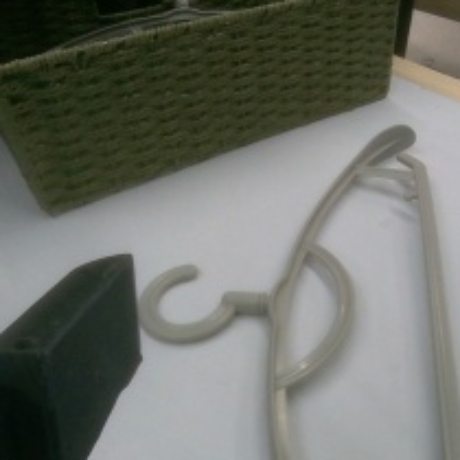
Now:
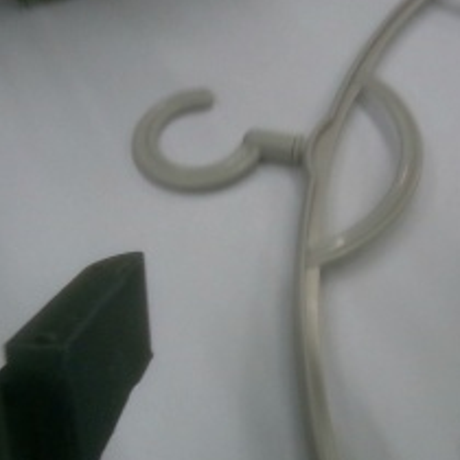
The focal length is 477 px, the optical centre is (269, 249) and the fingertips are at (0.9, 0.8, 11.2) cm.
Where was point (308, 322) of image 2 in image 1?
[279, 430]
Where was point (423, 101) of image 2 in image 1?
[354, 257]
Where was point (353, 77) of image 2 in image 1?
[300, 244]
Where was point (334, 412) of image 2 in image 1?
out of view
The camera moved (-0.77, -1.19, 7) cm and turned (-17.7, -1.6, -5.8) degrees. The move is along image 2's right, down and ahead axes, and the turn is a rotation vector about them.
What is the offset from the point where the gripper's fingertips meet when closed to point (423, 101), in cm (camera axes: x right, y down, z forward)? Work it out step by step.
Match in image 1: (354, 257)
Lens distortion: small
Without the rotation = (354, 257) rotated by (17.7, 1.6, 5.8) degrees = (378, 115)
Shift in x = 378 - 423 = -45 px
Pixels from centre = 378 - 269 = 109 px
Depth = (focal length * move right - pixels from centre * move ahead) / shift = (477 * (-0.77) - 109 * 7) / (-45) = (-367.29 - 763) / (-45) = -1130.29 / (-45) = 25.1 cm
Right of the camera = (x - centre x) * depth / focal length = (423 - 269) * 25.1 / 477 = 8.1 cm
Down from the camera = (y - centre y) * depth / focal length = (101 - 249) * 25.1 / 477 = -7.8 cm
From the fingertips = (right, down, depth) - fingertips = (8.1, -7.8, 25.1) - (0.9, 0.8, 11.2) = (7.2, -8.6, 13.9) cm
Between the fingers? no
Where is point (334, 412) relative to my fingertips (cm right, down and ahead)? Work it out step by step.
Match in image 1: out of view, so can't triangulate
Estimated depth ≈ 16.4 cm
Right of the camera = (x - centre x) * depth / focal length = (334 - 269) * 16.4 / 477 = 2.2 cm
Down from the camera = (y - centre y) * depth / focal length = (412 - 249) * 16.4 / 477 = 5.6 cm
From the fingertips = (right, down, depth) - fingertips = (2.2, 5.6, 16.4) - (0.9, 0.8, 11.2) = (1.3, 4.8, 5.2) cm
Between the fingers? no
